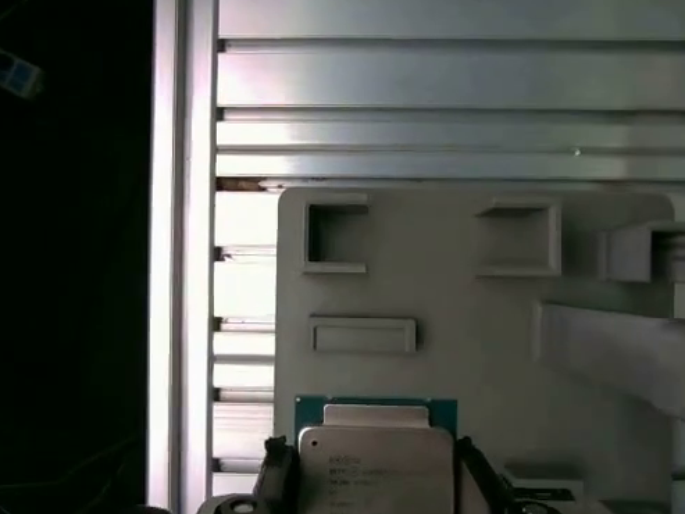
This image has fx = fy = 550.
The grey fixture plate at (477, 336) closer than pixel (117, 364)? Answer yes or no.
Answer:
Yes.
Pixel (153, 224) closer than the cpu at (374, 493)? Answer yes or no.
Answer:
No.
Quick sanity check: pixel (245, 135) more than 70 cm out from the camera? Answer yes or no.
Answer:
No.
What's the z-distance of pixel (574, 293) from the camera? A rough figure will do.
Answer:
The camera is 30 cm from pixel (574, 293).
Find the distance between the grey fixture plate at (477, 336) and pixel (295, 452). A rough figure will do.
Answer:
Around 18 cm.
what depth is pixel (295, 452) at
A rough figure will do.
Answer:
I'd estimate 15 cm.
